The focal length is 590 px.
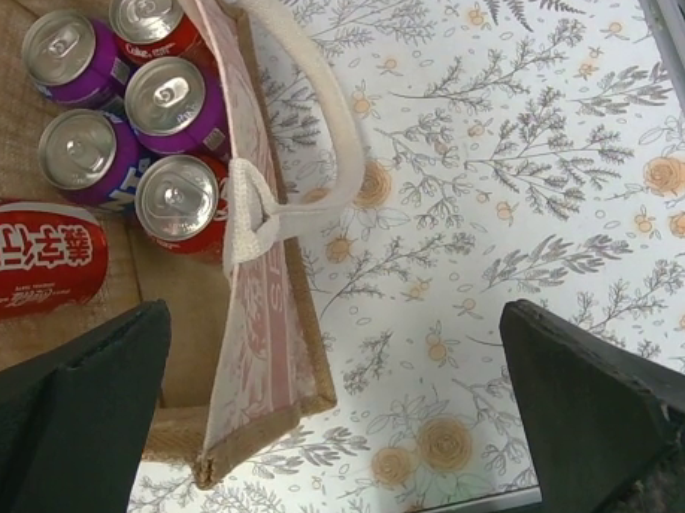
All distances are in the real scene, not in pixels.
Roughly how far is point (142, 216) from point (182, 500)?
0.223m

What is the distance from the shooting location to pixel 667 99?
43.7 centimetres

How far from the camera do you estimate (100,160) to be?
366 millimetres

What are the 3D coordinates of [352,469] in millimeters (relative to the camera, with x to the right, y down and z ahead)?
(8, 154, 427)

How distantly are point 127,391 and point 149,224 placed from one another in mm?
248

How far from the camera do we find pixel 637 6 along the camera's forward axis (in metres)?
0.451

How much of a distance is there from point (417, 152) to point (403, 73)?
0.223 ft

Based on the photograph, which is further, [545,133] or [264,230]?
[545,133]

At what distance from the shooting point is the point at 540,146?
1.458ft

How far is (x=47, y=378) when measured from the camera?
9.6 centimetres

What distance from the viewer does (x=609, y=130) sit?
0.439 metres

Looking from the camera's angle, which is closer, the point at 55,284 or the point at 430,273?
the point at 55,284

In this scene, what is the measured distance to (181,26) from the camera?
14.69 inches

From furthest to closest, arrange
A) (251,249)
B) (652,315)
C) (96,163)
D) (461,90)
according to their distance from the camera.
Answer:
(461,90) > (652,315) > (96,163) > (251,249)

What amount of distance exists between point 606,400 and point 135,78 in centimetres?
35.4

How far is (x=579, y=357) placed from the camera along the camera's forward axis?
106 millimetres

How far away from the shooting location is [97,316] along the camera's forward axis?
417mm

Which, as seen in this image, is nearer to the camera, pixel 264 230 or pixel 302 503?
pixel 264 230

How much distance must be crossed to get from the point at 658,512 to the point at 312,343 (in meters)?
0.363

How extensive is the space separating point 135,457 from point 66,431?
0.114 feet

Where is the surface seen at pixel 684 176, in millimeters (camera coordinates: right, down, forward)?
(252, -59, 427)

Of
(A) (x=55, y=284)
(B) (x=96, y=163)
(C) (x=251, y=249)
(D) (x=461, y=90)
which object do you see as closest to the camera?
(C) (x=251, y=249)

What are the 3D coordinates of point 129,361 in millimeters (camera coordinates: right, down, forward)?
(-45, 22, 123)
